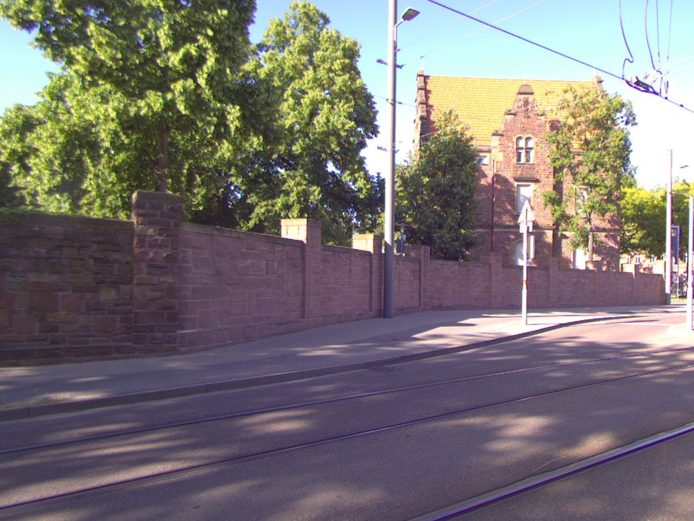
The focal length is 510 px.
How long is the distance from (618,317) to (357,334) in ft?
44.3

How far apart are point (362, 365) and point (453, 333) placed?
4.31 m

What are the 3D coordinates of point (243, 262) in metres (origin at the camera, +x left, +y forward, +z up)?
(2.18, 11.10, -0.05)

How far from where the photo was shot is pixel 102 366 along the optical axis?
8.17m

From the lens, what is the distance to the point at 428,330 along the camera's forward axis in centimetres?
1290

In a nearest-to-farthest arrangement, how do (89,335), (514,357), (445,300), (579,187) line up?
(89,335) → (514,357) → (445,300) → (579,187)

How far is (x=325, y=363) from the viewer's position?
853 cm

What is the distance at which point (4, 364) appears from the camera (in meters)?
8.04

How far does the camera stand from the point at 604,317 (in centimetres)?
1949

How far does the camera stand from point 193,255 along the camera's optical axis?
9.79 metres

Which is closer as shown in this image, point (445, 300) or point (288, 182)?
point (445, 300)

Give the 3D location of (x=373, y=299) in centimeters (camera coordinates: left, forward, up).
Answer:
(-88, 1681, -122)

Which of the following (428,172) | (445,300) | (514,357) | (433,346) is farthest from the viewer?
(428,172)

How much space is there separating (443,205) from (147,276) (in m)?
18.7

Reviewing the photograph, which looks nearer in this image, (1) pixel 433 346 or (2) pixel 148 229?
(2) pixel 148 229

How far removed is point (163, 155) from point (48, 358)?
12026 millimetres

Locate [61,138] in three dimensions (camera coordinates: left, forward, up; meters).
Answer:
(8.21, 15.72, 3.38)

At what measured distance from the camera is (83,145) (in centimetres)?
1575

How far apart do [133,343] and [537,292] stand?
22.0m

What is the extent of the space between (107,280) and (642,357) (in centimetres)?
1013

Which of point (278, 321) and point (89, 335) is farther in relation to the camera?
point (278, 321)

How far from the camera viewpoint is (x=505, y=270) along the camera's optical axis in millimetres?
24566

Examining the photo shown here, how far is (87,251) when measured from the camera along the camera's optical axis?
29.1 feet
